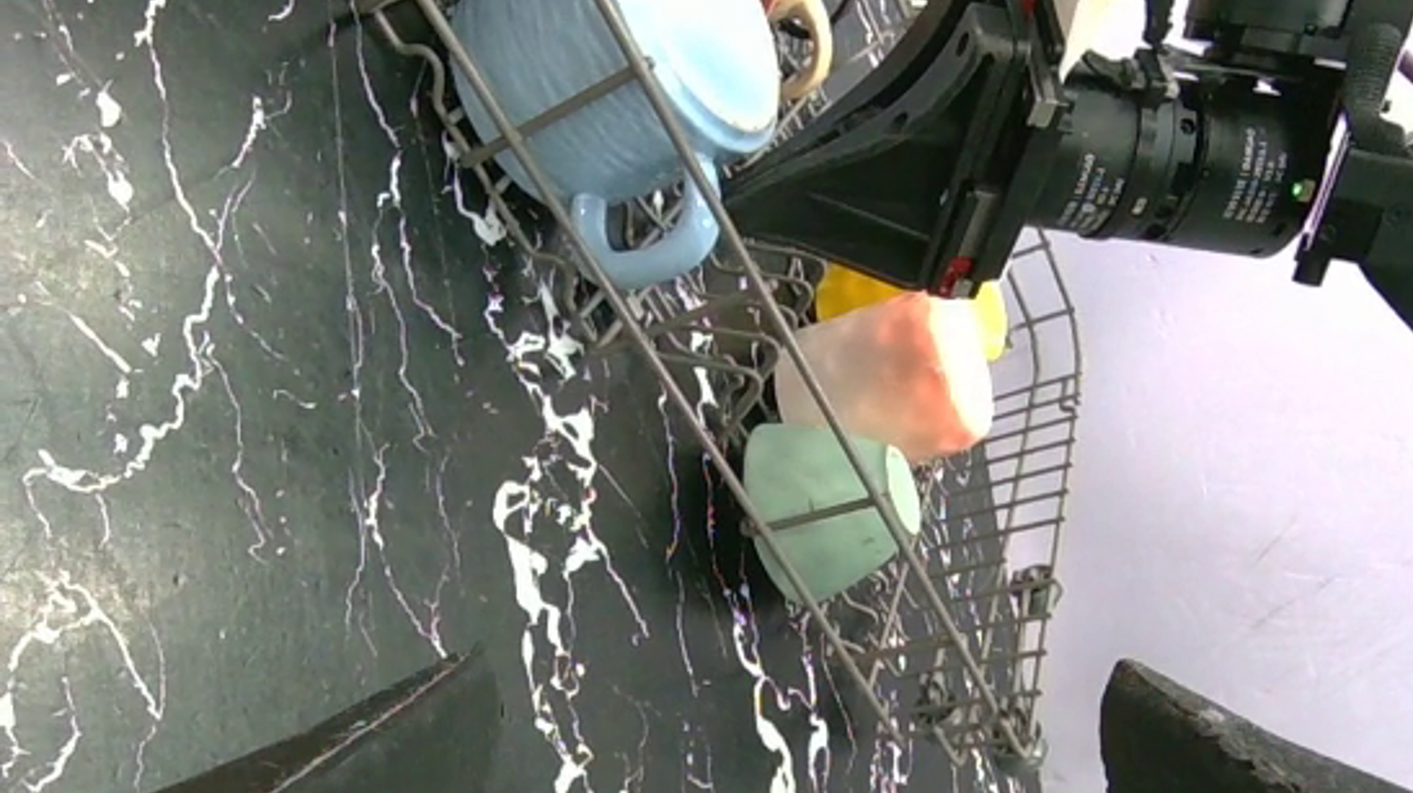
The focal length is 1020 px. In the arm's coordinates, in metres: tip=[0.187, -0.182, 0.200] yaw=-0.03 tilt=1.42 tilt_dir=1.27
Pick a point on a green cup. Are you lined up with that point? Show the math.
Green cup: at (807, 489)
Where the gripper would land, going straight down: (111, 775)
Offset right in the image ≈ 0.224 m
Offset up in the image ≈ 0.156 m
Image right, in the arm's axes = (cos(yaw), sin(yaw)) = (cos(-0.03), sin(-0.03)) = (1.000, -0.030)
Image up, in the arm's axes = (-sin(yaw), cos(yaw)) = (0.030, 1.000)
Move = offset right · image right + offset up · image up = 0.224 · (1.000, -0.030) + 0.156 · (0.030, 1.000) = (0.229, 0.149) m
New position = tip + move = (0.187, -0.182) + (0.229, 0.149) = (0.416, -0.033) m
Length of the move = √(0.229² + 0.149²) = 0.273 m
Lined up (within 0.02 m)? 0.273 ≥ 0.02, so no
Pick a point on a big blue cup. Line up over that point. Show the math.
Big blue cup: at (530, 24)
Where the gripper would land, going straight down: (111, 775)
Offset right in the image ≈ 0.041 m
Offset up in the image ≈ 0.255 m
Image right, in the arm's axes = (cos(yaw), sin(yaw)) = (cos(-0.03), sin(-0.03)) = (1.000, -0.030)
Image up, in the arm's axes = (-sin(yaw), cos(yaw)) = (0.030, 1.000)
Move = offset right · image right + offset up · image up = 0.041 · (1.000, -0.030) + 0.255 · (0.030, 1.000) = (0.049, 0.254) m
New position = tip + move = (0.187, -0.182) + (0.049, 0.254) = (0.236, 0.072) m
Length of the move = √(0.049² + 0.254²) = 0.259 m
Lined up to begin with (within 0.02 m)? 0.259 ≥ 0.02, so no
